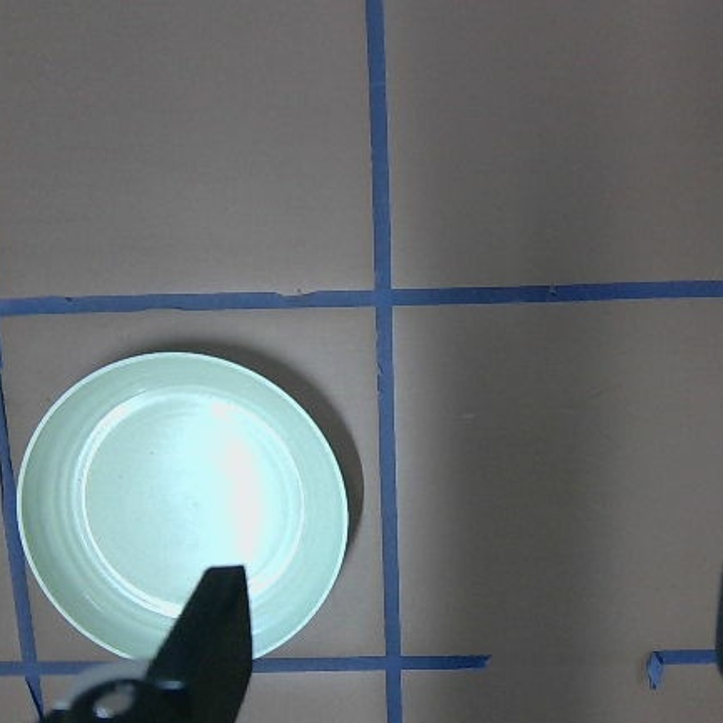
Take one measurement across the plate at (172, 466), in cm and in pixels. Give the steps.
Actual size ≈ 19.6 cm
Edge pixels: (17, 507), (346, 502)
Size in the image = √((346 - 17)² + (507 - 502)²) = 329 px
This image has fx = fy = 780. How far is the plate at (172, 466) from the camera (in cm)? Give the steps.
Depth = focal length · actual size / size in the image = 780 · 19.6 / 329 = 46.5 cm
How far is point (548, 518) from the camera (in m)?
0.488
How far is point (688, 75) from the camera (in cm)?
43.8
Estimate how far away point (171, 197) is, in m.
0.453
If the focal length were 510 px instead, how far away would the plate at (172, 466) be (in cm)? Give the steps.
Depth = focal length · actual size / size in the image = 510 · 19.6 / 329 = 30.4 cm
